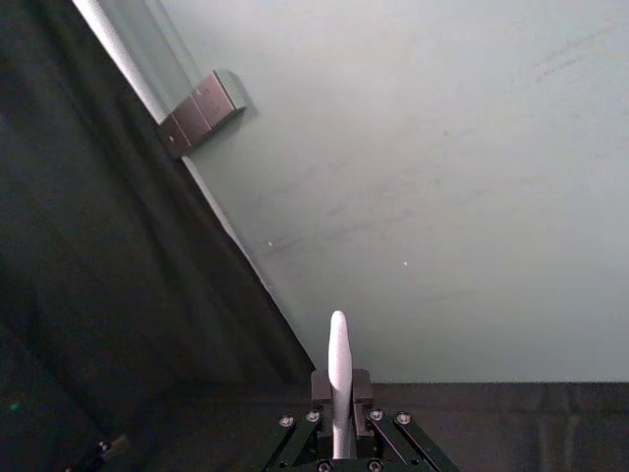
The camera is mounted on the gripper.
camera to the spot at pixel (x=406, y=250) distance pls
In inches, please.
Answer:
About 30.7 in.
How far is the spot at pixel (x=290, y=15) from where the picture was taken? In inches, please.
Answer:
Approximately 25.3 in.
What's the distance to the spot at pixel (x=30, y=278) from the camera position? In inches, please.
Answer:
Roughly 29.1 in from the viewpoint.
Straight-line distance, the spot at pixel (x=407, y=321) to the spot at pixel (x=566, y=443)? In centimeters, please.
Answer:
54.5 cm or so.
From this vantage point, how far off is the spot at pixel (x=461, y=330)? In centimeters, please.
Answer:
Roughly 82.1 cm.
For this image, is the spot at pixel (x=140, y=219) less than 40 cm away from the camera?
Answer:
No.
